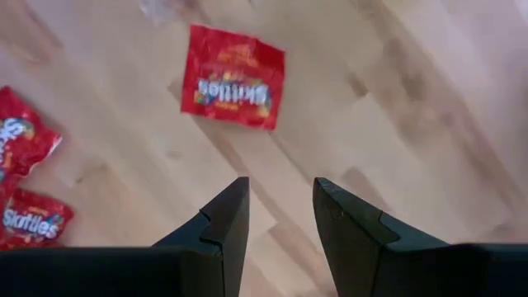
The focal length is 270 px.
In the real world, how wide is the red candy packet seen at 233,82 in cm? roughly 8.1 cm
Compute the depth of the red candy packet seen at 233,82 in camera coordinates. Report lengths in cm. roughly 21.9 cm
